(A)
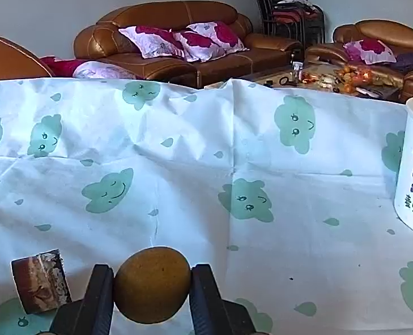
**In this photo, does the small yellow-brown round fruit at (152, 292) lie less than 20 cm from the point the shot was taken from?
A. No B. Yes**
B

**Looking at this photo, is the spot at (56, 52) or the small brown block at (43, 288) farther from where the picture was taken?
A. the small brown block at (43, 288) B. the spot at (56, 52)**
B

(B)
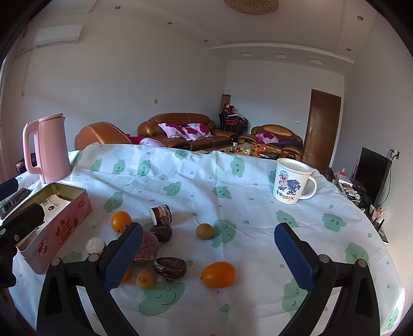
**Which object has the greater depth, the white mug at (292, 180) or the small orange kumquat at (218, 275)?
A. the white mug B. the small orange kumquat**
A

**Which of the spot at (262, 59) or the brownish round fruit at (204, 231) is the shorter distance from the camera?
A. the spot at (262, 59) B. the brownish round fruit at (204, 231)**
B

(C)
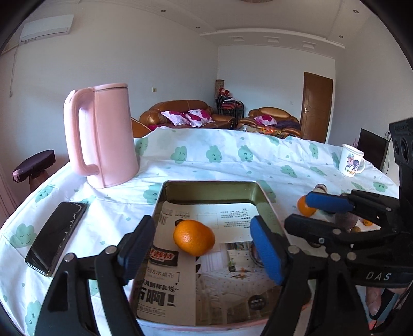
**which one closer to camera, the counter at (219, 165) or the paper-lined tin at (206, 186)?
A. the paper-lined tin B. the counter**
A

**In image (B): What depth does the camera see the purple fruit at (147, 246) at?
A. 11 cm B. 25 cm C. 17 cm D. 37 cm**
C

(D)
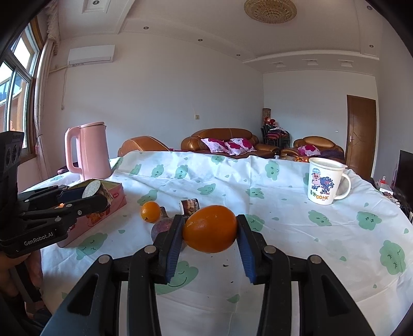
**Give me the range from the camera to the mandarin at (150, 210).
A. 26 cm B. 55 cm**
A

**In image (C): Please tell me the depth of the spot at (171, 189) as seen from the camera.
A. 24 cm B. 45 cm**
A

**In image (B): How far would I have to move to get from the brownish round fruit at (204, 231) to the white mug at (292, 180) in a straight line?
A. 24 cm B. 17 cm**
A

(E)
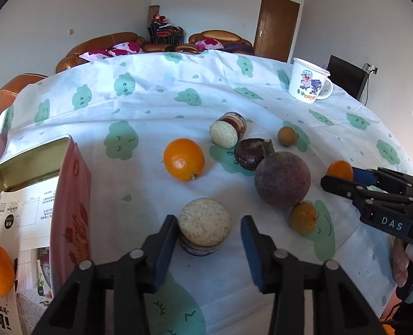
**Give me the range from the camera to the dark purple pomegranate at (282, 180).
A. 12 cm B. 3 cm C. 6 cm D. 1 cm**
A

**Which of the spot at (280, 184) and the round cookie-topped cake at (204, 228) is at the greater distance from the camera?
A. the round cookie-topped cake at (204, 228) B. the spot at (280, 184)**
B

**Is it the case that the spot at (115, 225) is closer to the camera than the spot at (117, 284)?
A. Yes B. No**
B

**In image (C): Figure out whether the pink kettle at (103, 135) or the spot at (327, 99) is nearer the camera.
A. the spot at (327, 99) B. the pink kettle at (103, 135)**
B

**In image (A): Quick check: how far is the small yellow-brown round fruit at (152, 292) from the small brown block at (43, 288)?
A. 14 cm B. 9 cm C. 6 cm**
B

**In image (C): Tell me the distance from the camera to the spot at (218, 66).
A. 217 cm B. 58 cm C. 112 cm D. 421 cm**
D

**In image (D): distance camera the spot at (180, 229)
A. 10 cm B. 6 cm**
A

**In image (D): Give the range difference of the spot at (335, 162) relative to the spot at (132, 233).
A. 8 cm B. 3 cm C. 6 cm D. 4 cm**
A

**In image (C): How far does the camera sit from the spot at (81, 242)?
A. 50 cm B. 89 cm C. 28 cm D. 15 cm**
D

